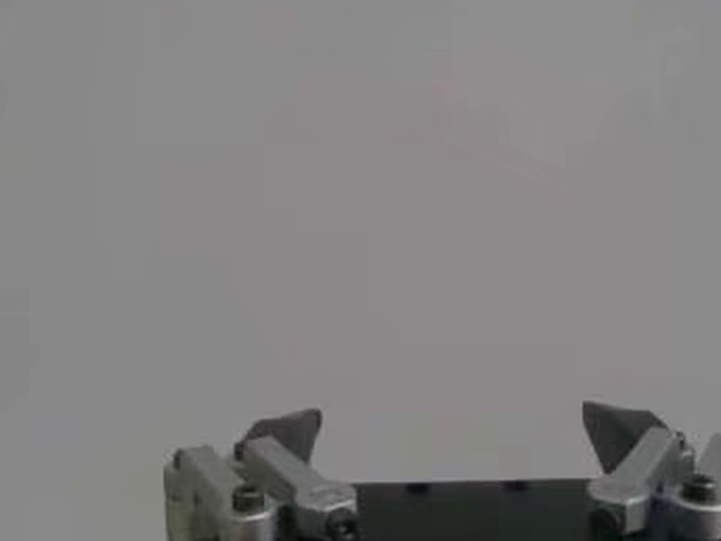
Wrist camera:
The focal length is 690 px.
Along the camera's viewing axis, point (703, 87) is 34.2 centimetres out.
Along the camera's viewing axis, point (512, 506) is 15.6 centimetres out.
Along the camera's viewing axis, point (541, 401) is 34.8 centimetres out.
